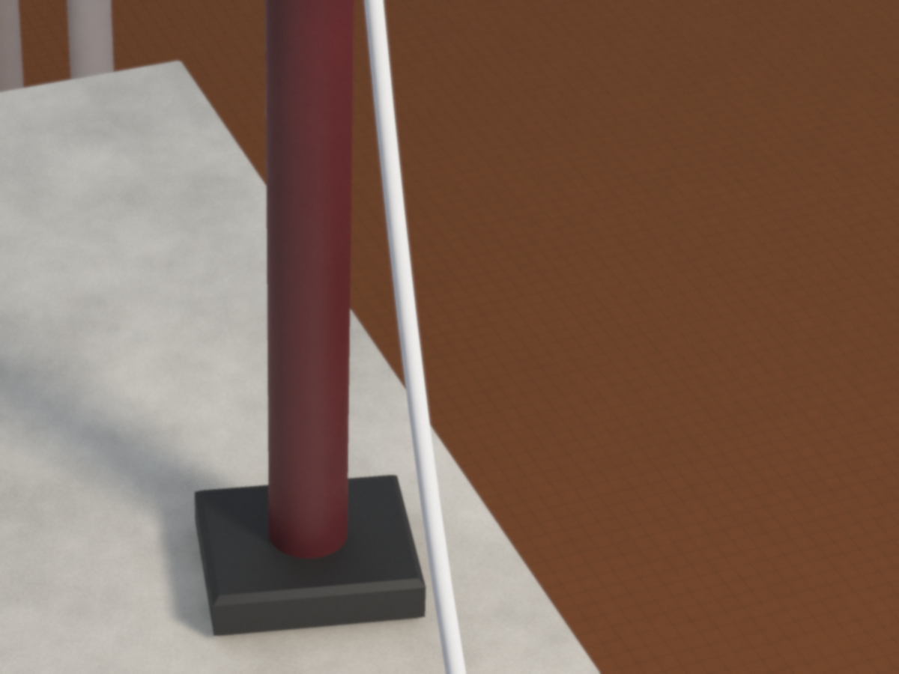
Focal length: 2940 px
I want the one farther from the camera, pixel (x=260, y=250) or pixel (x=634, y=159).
Pixel (x=634, y=159) is the farther one.
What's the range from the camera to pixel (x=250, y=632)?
Its depth is about 84.0 cm.
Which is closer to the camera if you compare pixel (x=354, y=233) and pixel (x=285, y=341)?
Pretty sure it's pixel (x=285, y=341).
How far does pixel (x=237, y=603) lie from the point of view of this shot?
83.3 cm or so.
